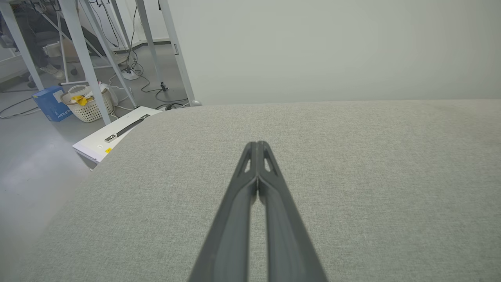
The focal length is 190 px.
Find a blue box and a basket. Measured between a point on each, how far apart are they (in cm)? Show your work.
Blue box: at (56, 111), depth ≈ 121.6 cm
Basket: at (86, 112), depth ≈ 114.6 cm
Difference in the image plane ≈ 28.0 cm
Depth difference = 121.6 − 114.6 = 7.0 cm
Distance = √(difference in the image plane² + depth difference²) = √(28.0² + 7.0²) = 28.9 cm
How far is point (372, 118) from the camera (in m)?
0.343
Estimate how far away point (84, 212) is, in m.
0.254
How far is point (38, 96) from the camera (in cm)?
112.6
